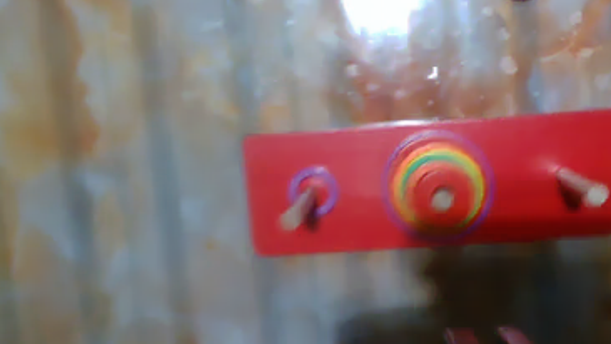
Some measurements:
Question: 600 mm: is pixel 595,72 farther than that from the camera?
Answer: nope

Question: Tell me the distance from the viewpoint to pixel 321,161. A rough figure will do.
Answer: 356 mm

Question: If you measured straight from pixel 321,161 to pixel 157,74 with a ruler, what would you get? A rough figure will do.
Answer: 91 mm

Question: Depth to pixel 211,291, please. A rough figure will do.
Answer: 382 mm

Question: Work out how far pixel 292,318 is from the camera's viewpoint. A rough figure will do.
Answer: 378 mm

Question: Need depth of pixel 95,69 from the camera. A rough figure will do.
Answer: 377 mm

Question: what depth is pixel 501,316 at
A rough figure will do.
Answer: 365 mm

